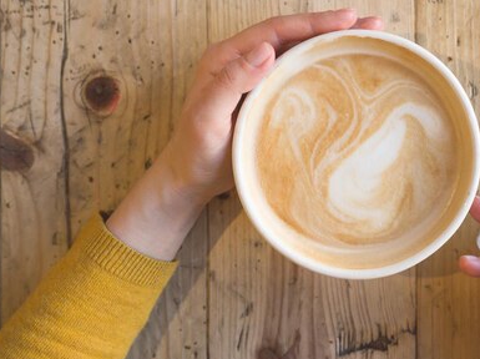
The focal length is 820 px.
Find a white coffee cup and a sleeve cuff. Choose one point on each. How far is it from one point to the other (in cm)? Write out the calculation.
White coffee cup: at (357, 252), depth ≈ 50.2 cm
Sleeve cuff: at (121, 256), depth ≈ 54.3 cm
Gap across the image ≈ 15.4 cm
Depth gap = 54.3 − 50.2 = 4.1 cm
Straight-line distance = √(gap across the image² + depth gap²) = √(15.4² + 4.1²) = 15.9 cm
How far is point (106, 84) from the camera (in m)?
0.57
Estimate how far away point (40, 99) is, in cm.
57.4
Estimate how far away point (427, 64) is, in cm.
48.4
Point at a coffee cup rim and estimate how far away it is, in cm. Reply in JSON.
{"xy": [404, 261], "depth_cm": 47.1}
